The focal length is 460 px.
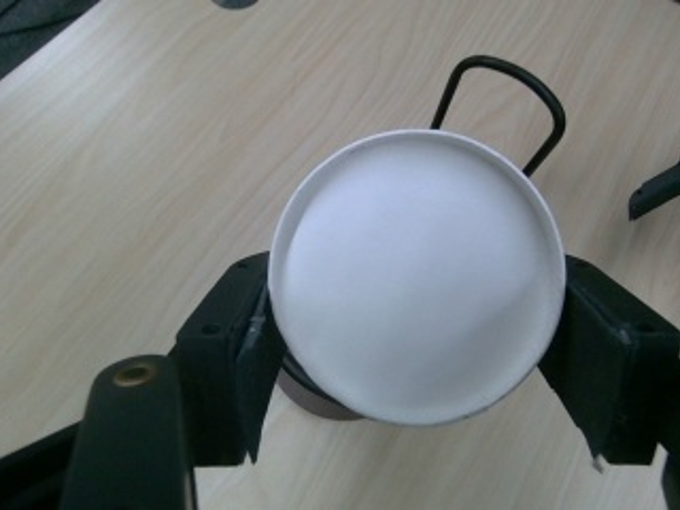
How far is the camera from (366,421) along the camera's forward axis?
295mm

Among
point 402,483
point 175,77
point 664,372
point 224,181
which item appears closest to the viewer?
point 664,372

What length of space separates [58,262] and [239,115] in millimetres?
170

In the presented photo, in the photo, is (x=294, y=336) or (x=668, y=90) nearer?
(x=294, y=336)

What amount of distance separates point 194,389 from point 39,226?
13.06 inches

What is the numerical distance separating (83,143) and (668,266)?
458 mm

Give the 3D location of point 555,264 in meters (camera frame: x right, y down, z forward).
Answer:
(0.038, 0.002, 0.080)

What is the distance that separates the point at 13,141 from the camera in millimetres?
363

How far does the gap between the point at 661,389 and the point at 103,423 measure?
0.079 meters

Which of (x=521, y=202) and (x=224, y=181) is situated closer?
(x=521, y=202)

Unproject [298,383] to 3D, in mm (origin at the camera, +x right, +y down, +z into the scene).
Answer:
(-25, 79, 287)

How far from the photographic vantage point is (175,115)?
0.374m

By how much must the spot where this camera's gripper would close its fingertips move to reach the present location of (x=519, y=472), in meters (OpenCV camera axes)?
(0.099, 0.131, 0.173)

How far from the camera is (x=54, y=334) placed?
31.2cm

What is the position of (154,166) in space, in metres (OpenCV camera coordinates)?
(-0.141, -0.067, 0.358)

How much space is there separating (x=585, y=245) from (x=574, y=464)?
0.157 meters

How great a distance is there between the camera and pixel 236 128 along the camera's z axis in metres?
0.371

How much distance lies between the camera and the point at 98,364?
0.306m

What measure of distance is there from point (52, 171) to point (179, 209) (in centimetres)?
10.2

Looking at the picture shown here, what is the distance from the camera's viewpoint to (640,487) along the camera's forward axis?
0.929 ft

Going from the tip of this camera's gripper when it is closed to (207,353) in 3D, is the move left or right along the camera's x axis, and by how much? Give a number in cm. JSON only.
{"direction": "left", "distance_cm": 3.5}

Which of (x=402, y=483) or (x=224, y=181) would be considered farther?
(x=224, y=181)

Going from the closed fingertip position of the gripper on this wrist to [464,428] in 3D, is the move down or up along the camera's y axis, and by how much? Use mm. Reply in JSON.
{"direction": "down", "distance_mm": 105}

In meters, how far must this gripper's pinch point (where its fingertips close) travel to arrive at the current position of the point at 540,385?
0.240

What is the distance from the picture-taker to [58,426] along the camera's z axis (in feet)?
0.959

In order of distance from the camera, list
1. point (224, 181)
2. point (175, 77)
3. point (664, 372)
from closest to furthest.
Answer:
point (664, 372), point (224, 181), point (175, 77)

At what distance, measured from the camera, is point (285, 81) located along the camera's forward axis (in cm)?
38.9
